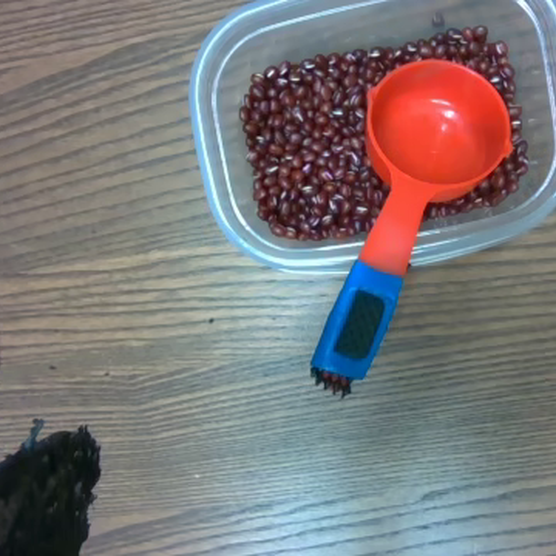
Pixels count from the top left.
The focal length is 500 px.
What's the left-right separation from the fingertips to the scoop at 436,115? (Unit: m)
0.043 meters to the right
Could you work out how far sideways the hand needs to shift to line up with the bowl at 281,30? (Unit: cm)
2.9 centimeters to the left
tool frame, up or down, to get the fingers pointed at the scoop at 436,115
up
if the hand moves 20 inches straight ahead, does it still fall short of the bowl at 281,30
no
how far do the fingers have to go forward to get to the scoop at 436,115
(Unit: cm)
17.9 centimeters
